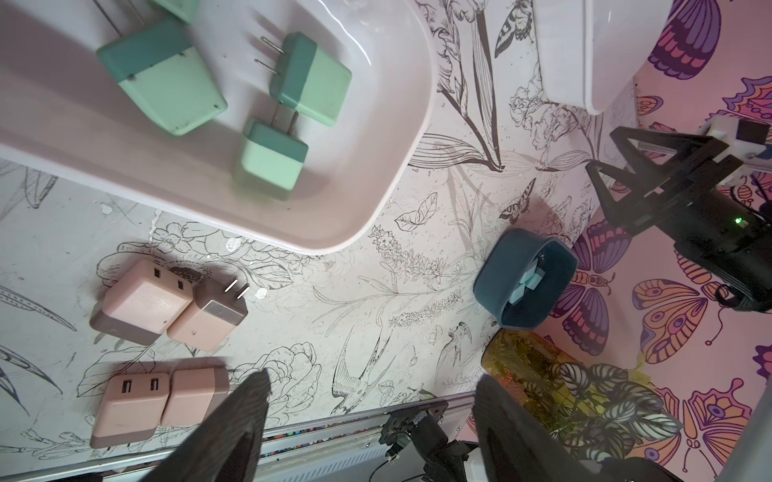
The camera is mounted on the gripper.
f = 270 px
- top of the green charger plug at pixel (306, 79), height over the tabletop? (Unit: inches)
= 1.2
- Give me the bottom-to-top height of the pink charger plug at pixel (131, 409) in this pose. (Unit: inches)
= 1.1
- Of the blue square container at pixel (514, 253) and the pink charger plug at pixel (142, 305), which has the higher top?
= blue square container
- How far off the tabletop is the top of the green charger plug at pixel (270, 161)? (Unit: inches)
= 1.2
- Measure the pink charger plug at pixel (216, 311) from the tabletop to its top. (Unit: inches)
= 1.1
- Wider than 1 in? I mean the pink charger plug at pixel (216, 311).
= Yes
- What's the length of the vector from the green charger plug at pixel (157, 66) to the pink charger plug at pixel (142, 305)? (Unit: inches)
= 5.6
